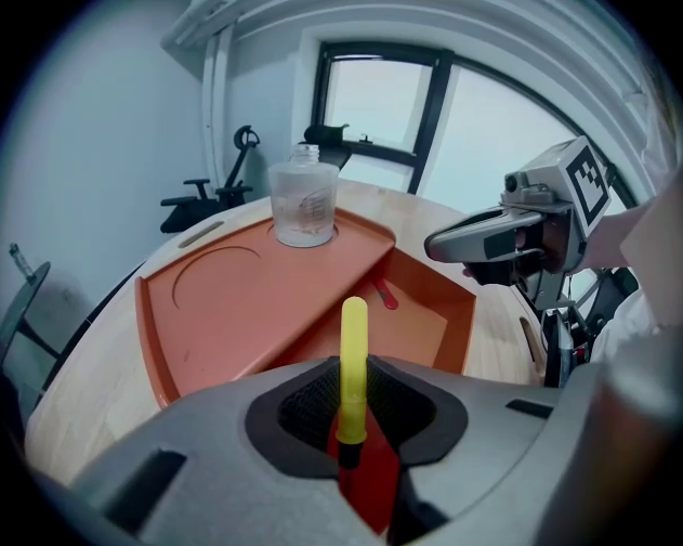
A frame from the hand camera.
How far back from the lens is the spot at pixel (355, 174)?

125.0 cm

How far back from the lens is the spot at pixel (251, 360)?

7.7 cm

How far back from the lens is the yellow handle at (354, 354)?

10.0 cm

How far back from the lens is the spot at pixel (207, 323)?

8.8 cm

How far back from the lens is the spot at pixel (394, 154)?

103.2 cm

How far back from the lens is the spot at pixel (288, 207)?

13.3 cm

